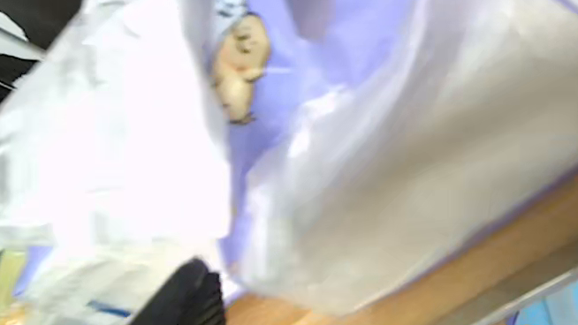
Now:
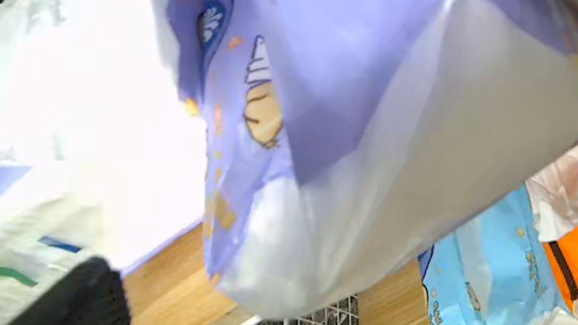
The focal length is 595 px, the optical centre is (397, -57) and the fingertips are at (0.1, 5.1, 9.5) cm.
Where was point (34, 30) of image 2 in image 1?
[68, 92]
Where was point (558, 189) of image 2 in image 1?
out of view
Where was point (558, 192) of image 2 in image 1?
out of view
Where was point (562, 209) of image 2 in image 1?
out of view
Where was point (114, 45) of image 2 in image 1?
[154, 109]
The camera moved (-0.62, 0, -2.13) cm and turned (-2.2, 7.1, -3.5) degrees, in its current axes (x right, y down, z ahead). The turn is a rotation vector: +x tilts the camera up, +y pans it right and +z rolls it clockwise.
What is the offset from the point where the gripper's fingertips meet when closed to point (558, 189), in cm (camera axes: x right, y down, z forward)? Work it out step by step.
Match in image 1: out of view, so can't triangulate
Depth ≈ 30.1 cm
Right of the camera ≈ 8.2 cm
Down from the camera ≈ 11.6 cm
From the fingertips = (right, down, depth) − fingertips = (8.2, 11.6, 30.1) − (0.1, 5.1, 9.5) = (8.1, 6.5, 20.6) cm
Between the fingers? no
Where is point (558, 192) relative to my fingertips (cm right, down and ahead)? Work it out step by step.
Match in image 1: out of view, so can't triangulate
Depth ≈ 30.0 cm
Right of the camera ≈ 8.1 cm
Down from the camera ≈ 11.7 cm
From the fingertips = (right, down, depth) − fingertips = (8.1, 11.7, 30.0) − (0.1, 5.1, 9.5) = (8.0, 6.6, 20.5) cm
Between the fingers? no
